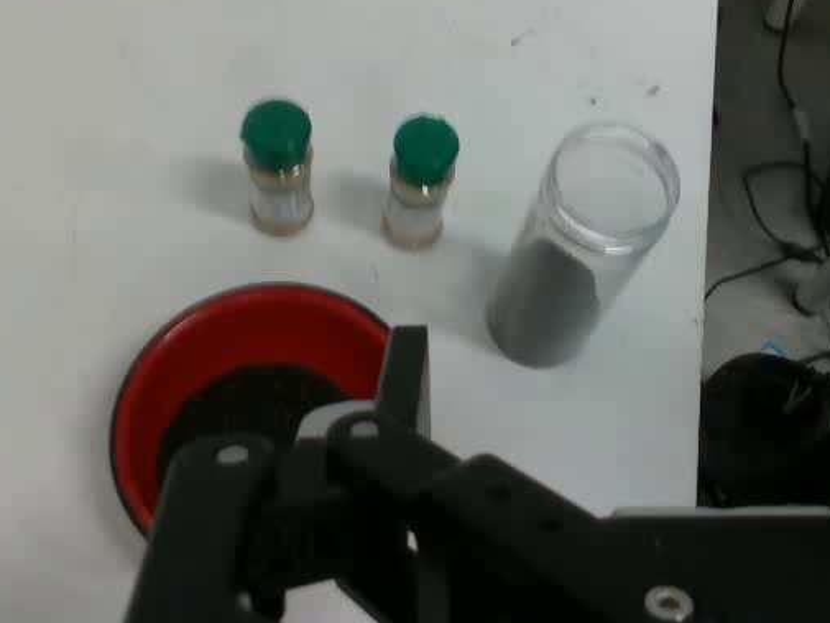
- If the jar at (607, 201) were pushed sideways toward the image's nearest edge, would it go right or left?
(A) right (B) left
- (A) right
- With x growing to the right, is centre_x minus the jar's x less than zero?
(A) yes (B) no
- (A) yes
